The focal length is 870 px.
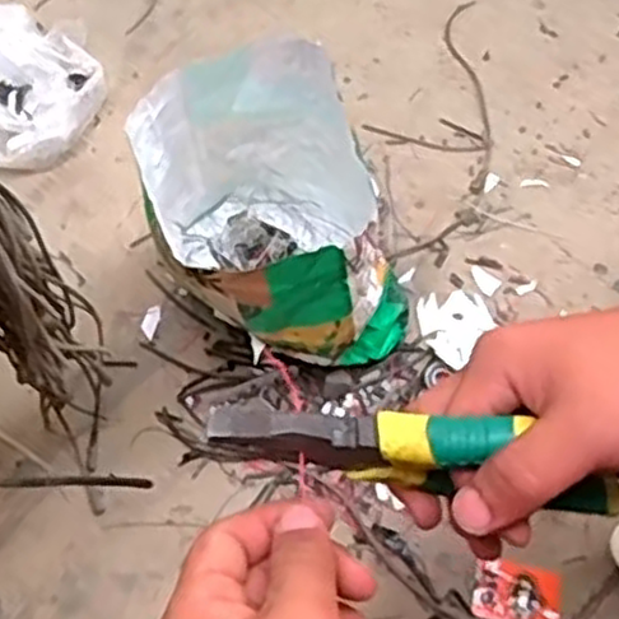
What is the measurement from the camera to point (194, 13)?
1.168m

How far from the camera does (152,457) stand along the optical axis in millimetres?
848

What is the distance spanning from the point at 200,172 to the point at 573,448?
0.647 metres

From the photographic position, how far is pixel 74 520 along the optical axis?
82.1cm

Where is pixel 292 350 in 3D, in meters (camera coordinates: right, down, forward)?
(-0.016, 0.036, 0.793)

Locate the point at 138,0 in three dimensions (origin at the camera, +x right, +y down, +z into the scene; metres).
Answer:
(-0.241, -0.434, 1.177)

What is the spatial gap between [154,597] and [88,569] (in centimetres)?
6.5

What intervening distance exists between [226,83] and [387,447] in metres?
0.530

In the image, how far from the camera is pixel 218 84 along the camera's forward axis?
0.788 m

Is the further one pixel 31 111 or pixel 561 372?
pixel 31 111

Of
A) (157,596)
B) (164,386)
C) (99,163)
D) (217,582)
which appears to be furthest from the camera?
(99,163)

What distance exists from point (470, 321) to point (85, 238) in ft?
1.429

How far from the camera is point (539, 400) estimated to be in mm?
346

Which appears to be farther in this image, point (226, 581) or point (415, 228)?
point (415, 228)

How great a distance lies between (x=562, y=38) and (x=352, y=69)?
27.0cm

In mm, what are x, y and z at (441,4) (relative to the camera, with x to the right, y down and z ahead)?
(179, -413, 1148)

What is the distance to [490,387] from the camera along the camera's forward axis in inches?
14.13

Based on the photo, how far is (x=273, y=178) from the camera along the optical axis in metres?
0.931

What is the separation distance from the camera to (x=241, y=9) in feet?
3.848

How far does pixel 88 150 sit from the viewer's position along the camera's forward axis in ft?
3.412

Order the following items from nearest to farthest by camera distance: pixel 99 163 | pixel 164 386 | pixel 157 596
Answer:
pixel 157 596
pixel 164 386
pixel 99 163

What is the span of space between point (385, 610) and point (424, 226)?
39.7cm

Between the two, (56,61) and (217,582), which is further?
(56,61)
